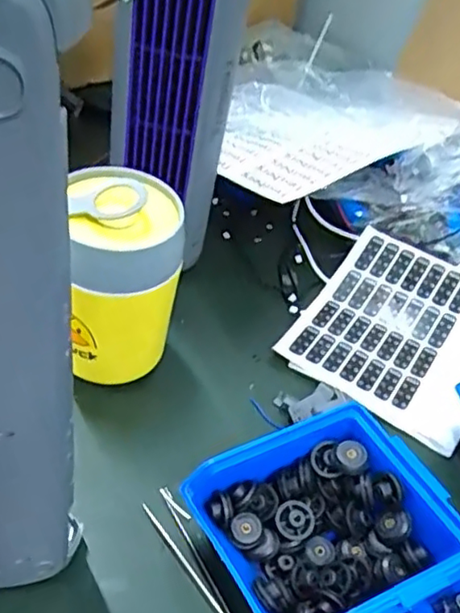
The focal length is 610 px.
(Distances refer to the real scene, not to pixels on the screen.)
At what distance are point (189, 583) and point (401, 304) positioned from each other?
13.12 inches

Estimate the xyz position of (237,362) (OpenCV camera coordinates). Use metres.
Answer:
(0.005, 0.048, 0.502)

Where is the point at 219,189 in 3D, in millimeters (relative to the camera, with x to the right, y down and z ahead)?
(-13, -111, 646)

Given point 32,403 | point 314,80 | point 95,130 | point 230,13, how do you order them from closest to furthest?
point 32,403 → point 230,13 → point 95,130 → point 314,80

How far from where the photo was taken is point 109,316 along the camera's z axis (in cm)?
41.0

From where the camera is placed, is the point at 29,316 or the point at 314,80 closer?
the point at 29,316

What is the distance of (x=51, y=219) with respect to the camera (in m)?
0.20

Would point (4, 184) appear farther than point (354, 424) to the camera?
No

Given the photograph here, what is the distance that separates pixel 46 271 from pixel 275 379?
305 mm

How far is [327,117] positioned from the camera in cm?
66.6

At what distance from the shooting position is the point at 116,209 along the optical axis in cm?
40.4

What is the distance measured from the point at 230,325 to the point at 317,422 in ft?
0.53

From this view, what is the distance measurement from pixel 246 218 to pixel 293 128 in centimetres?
9.3

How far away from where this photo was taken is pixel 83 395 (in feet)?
1.47

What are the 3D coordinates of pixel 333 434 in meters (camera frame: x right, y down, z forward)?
(0.067, 0.085, 0.400)

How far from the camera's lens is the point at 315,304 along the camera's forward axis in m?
0.57

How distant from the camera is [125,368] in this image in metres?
0.45

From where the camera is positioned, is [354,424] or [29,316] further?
[354,424]

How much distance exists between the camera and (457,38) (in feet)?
2.60

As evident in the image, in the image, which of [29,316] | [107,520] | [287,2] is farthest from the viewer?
[287,2]

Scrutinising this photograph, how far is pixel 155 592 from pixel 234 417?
151 mm

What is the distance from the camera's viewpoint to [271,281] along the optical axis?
1.910 ft

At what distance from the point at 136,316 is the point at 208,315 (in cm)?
13.1
